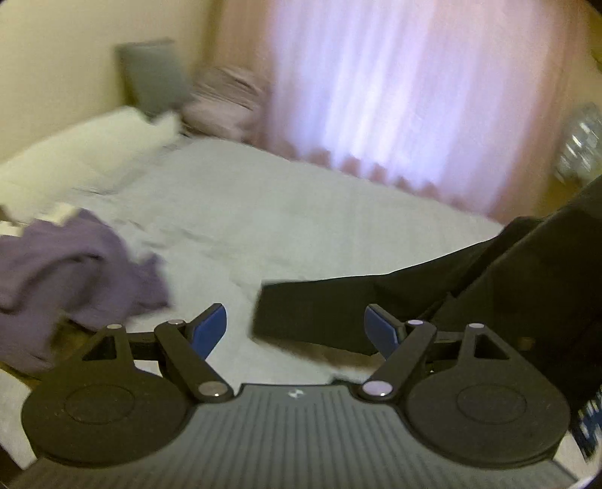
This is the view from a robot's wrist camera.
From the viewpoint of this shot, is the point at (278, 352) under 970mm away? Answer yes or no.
yes
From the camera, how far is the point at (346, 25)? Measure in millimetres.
From where the picture was taken, the point at (346, 25) is about 1310mm away.
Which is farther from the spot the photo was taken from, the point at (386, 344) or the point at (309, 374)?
Looking at the point at (386, 344) and the point at (309, 374), the one further back is the point at (309, 374).
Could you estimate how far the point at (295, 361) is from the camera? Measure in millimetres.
The camera sees the point at (295, 361) at a depth of 542mm.
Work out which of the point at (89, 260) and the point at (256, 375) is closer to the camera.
Between the point at (89, 260) and the point at (256, 375), the one more in the foreground is the point at (89, 260).
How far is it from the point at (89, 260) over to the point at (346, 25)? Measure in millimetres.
The distance of the point at (89, 260) from the point at (346, 25) is about 1760mm.
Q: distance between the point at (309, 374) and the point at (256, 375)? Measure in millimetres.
The distance separating the point at (309, 374) and the point at (256, 375) is roughly 109mm.
